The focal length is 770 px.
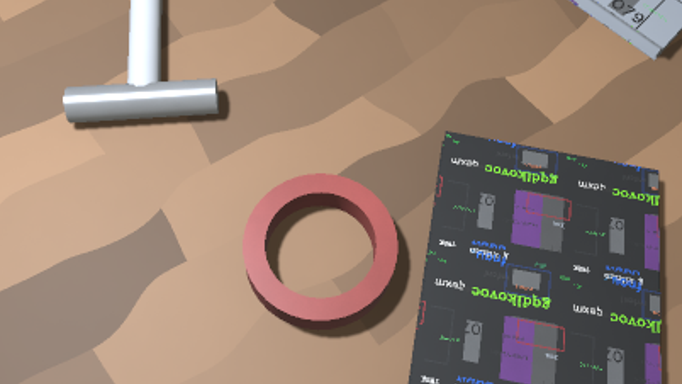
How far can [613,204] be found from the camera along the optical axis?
55.7cm

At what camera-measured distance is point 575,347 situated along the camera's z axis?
0.513 meters

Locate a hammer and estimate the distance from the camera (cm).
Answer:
[145,19], 59.7 cm

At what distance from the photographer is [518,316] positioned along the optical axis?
52.0 cm

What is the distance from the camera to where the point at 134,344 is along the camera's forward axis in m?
0.519

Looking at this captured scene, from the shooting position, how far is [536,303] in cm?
52.5

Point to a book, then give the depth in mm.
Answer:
(540, 328), 518 mm

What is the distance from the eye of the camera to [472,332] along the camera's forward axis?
20.27 inches

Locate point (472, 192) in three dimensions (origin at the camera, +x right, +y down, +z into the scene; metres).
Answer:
(0.096, 0.000, 0.557)

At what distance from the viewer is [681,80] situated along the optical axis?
2.047 feet

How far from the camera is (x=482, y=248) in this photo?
1.769ft

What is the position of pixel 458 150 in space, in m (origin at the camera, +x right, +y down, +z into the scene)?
(0.089, -0.031, 0.570)
